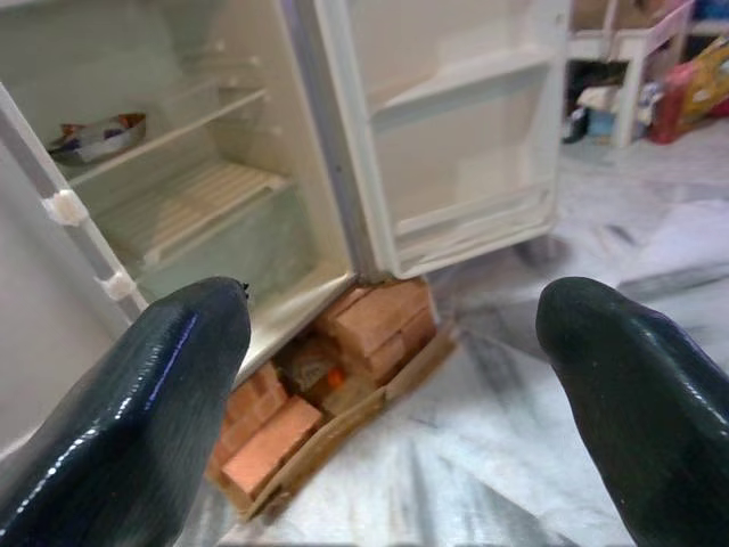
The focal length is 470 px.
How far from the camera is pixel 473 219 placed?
91.9 centimetres

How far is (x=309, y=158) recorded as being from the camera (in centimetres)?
87.2

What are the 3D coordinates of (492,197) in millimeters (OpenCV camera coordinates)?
(249, -151, 924)

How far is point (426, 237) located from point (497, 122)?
0.25 meters

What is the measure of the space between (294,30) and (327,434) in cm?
73.7

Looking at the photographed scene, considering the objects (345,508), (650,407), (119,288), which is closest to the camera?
(650,407)

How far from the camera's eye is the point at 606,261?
1256mm

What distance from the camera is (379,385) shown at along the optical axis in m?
1.02

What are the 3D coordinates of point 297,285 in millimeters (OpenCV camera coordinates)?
(-151, 26, 1012)

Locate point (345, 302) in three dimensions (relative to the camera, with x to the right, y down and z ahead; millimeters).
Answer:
(-47, 64, 1022)

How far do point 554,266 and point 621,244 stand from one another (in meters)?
0.21

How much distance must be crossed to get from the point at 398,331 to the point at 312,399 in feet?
0.86

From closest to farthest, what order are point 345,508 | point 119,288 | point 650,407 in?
point 650,407
point 119,288
point 345,508

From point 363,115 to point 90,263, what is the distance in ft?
1.44

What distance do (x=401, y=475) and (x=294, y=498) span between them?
212mm

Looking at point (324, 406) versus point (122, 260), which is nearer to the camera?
point (122, 260)

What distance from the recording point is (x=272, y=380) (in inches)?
37.35

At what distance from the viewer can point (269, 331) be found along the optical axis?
925 mm

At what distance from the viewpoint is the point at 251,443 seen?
36.71 inches

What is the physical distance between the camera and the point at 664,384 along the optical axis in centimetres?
6.5

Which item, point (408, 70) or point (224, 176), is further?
point (224, 176)

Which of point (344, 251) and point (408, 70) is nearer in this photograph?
point (408, 70)

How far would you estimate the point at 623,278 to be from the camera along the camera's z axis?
1.19m
